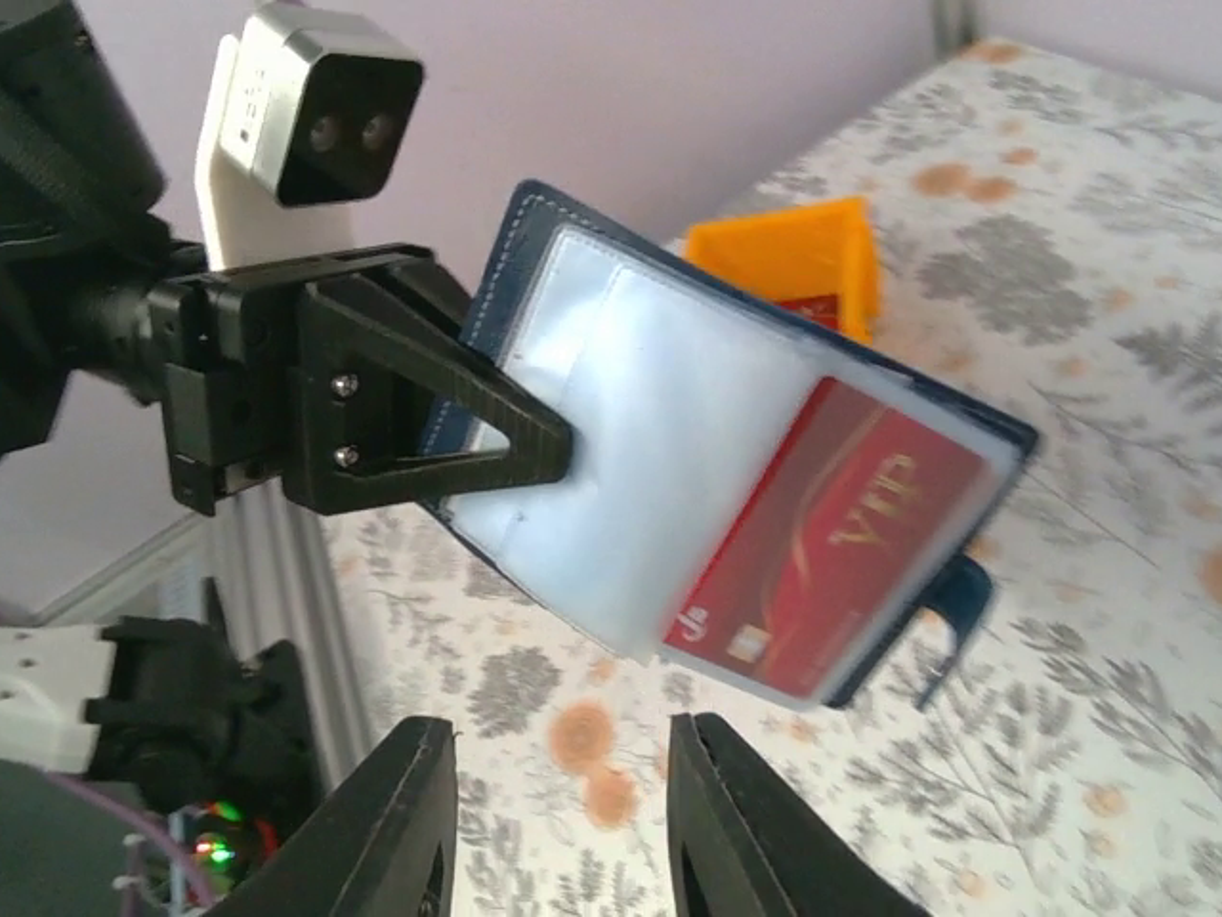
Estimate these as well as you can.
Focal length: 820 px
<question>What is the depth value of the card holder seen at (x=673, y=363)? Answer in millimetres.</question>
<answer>Roughly 197 mm</answer>
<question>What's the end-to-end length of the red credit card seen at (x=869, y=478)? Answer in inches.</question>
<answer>Roughly 3.2 in</answer>
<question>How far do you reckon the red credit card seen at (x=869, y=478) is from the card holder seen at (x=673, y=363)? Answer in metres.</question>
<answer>Roughly 0.058 m</answer>
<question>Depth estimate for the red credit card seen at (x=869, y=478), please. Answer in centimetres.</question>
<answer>Roughly 20.5 cm</answer>
